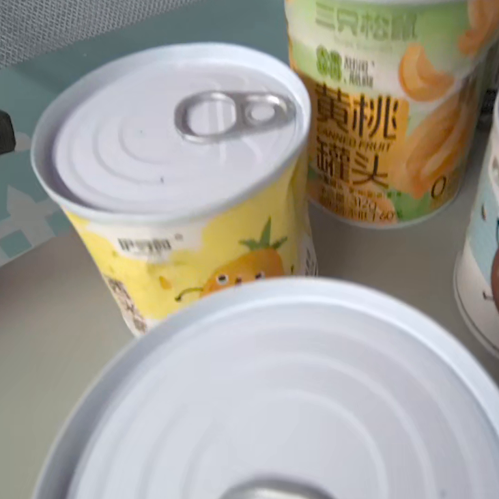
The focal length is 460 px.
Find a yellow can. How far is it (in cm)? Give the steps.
Location: (172, 140)
Edge pixels: (68, 217), (307, 135)
Apparent span = √((307 - 68)² + (217 - 135)²) = 253 px
True span ≈ 6.1 cm
Distance = focal length · true span / apparent span = 460 · 6.1 / 253 = 11.1 cm
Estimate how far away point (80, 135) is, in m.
0.13
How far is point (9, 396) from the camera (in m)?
0.15
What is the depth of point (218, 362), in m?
0.08
